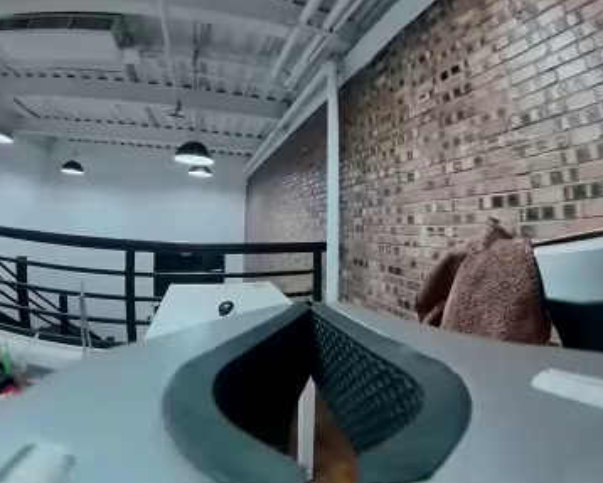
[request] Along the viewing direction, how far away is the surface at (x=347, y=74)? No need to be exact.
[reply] Roughly 186 cm
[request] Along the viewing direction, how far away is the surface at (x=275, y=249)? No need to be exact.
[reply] Roughly 200 cm
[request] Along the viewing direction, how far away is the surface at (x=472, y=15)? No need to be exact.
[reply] Roughly 75 cm
